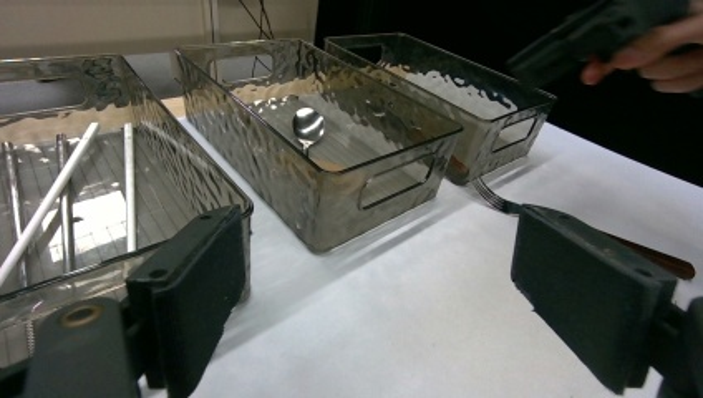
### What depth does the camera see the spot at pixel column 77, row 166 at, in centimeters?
31.0

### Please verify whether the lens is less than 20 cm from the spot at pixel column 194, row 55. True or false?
False

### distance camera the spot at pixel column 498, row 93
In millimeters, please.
467

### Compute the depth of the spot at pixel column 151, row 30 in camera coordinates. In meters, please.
1.418

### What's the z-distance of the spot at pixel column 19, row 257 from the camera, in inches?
8.8

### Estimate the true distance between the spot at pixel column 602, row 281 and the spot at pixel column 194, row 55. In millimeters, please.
412

